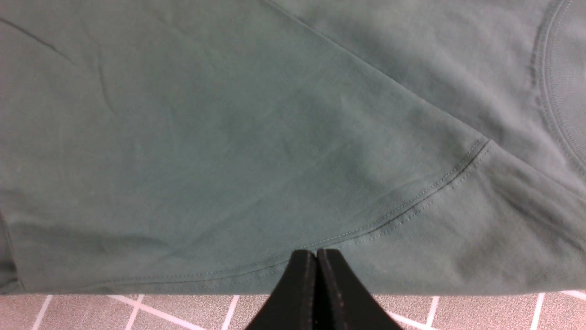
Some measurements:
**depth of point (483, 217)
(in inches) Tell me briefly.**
Point (483, 217) lies at roughly 8.5 inches from the camera.

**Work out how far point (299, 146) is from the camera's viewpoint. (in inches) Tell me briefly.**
The camera is separated from point (299, 146) by 9.1 inches.

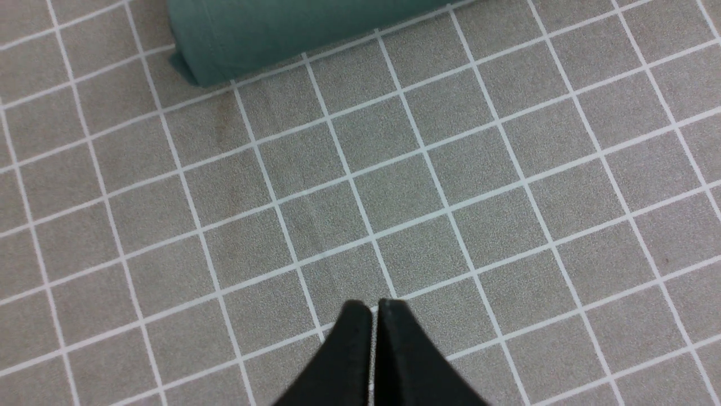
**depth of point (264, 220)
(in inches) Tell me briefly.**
Point (264, 220) lies at roughly 11.9 inches from the camera.

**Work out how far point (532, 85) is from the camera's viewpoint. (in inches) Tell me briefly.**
The camera is separated from point (532, 85) by 12.1 inches.

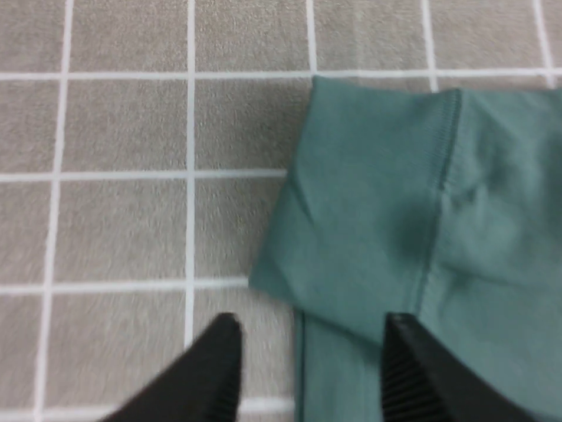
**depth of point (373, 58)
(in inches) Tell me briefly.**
Point (373, 58) lies at roughly 8.1 inches from the camera.

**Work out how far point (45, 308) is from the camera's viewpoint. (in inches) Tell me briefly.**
The camera is separated from point (45, 308) by 7.1 inches.

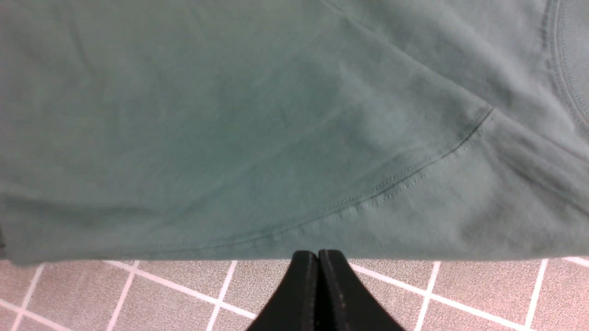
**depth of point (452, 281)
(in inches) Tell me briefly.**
Point (452, 281) lies at roughly 8.5 inches from the camera.

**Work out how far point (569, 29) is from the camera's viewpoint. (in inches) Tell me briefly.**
The camera is separated from point (569, 29) by 8.8 inches.

